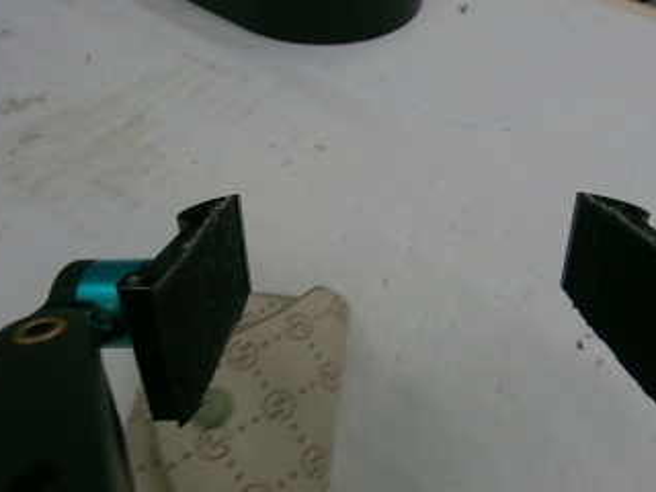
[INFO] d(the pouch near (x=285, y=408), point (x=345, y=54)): 22.2 cm
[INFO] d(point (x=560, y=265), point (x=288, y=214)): 12.0 cm
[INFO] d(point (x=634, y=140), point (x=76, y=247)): 27.7 cm
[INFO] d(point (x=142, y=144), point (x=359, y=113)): 11.1 cm
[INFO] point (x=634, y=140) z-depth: 22.6 cm
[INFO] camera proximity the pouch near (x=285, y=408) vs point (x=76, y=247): The pouch near (x=285, y=408)
